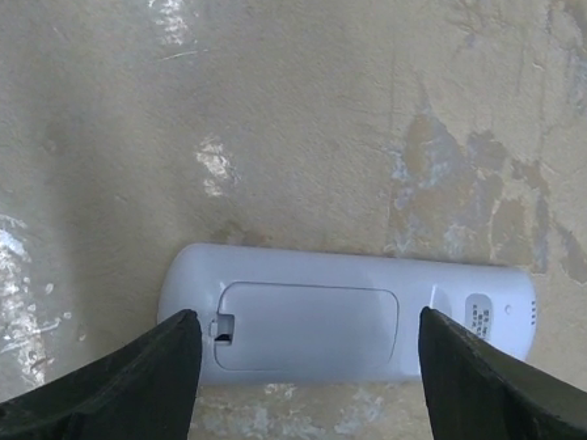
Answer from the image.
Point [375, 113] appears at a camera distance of 18.7 cm.
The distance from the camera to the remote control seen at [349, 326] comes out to 16.8 cm.
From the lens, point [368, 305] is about 17.0 cm away.
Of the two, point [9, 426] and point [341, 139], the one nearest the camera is point [9, 426].
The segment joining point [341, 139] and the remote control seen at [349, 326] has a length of 6.5 cm.
